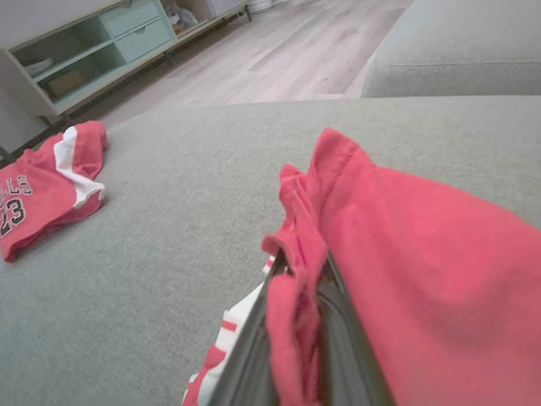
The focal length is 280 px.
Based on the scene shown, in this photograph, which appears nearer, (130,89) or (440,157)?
(440,157)

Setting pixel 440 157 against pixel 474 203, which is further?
pixel 440 157

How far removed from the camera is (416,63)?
441mm

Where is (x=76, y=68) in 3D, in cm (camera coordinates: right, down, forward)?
(-122.0, -84.8, 192.3)

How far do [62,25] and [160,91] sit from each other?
55.8 centimetres

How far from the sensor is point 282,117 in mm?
337

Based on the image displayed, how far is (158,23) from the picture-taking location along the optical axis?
6.601 feet

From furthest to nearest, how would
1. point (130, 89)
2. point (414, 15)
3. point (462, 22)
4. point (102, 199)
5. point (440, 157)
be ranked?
point (130, 89), point (414, 15), point (462, 22), point (102, 199), point (440, 157)

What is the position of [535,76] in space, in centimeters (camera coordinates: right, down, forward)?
(36.7, -17.9, 35.1)

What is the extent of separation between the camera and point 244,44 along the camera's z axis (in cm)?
218.5

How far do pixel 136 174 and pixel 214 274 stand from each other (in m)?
0.20

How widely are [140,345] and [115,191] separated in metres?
0.20

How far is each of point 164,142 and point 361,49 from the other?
57.00 inches

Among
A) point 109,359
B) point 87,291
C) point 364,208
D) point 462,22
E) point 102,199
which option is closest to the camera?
point 364,208

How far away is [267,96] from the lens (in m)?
1.37

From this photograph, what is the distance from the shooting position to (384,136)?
240mm

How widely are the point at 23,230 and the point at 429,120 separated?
0.41 m

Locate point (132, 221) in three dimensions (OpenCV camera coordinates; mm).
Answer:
(-123, 18, 263)

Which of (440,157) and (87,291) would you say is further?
(87,291)

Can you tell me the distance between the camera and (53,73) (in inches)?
71.04

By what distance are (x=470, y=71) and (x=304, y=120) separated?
29.4 cm

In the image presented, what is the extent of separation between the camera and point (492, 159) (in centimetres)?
18.0

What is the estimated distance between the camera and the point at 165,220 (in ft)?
0.81
